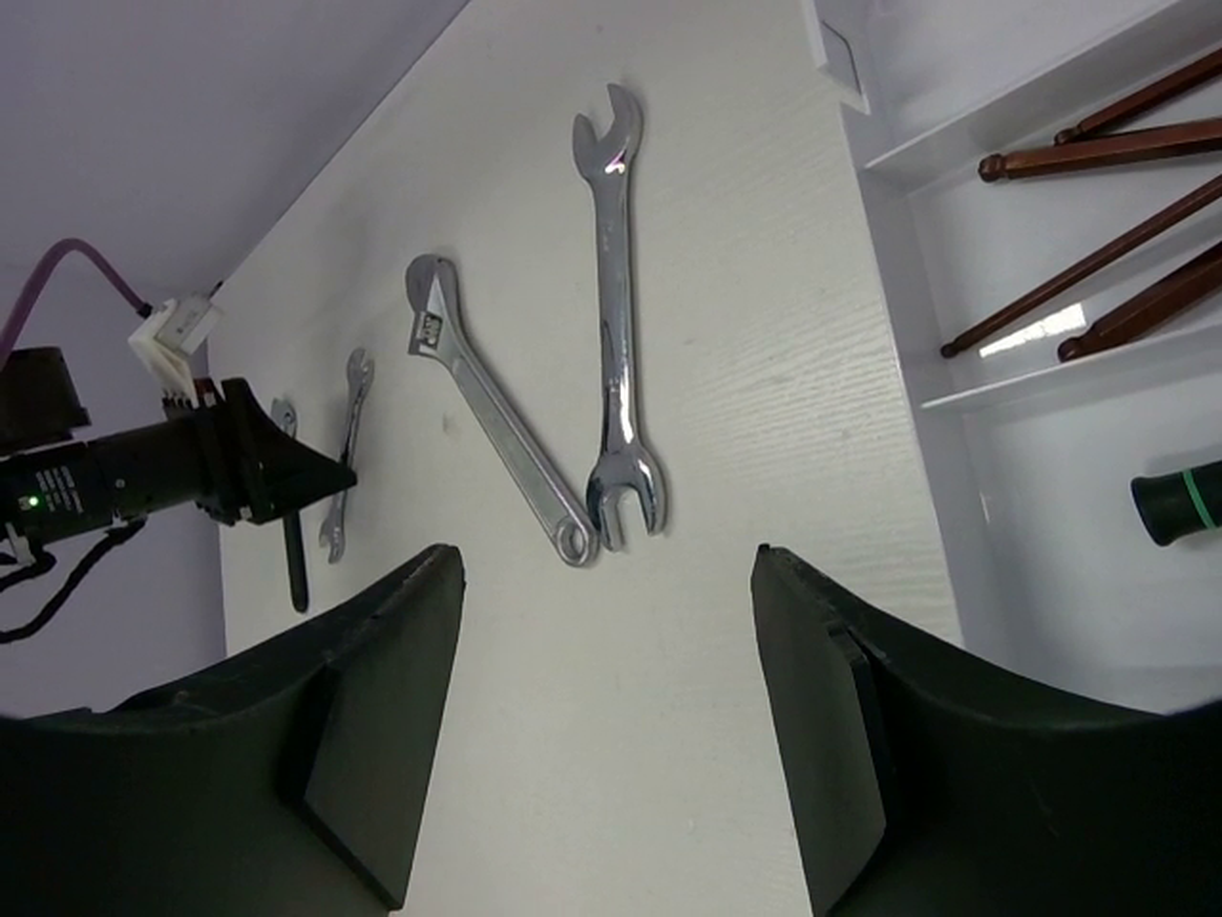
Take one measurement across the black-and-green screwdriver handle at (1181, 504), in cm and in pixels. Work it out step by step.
True size ≈ 1.7 cm
Opposite edges: (1175, 471), (1188, 535)
Size in the image = √((1188 − 1175)² + (535 − 471)²) = 65 px
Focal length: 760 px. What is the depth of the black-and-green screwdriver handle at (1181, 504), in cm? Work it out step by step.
Distance = focal length × true size ÷ size in the image = 760 × 1.7 ÷ 65 = 19.9 cm
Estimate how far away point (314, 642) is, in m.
0.093
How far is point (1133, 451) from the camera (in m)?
0.213
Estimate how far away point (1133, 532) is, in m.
0.212
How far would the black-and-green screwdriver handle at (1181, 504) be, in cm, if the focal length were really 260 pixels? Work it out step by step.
Distance = focal length × true size ÷ size in the image = 260 × 1.7 ÷ 65 = 6.8 cm
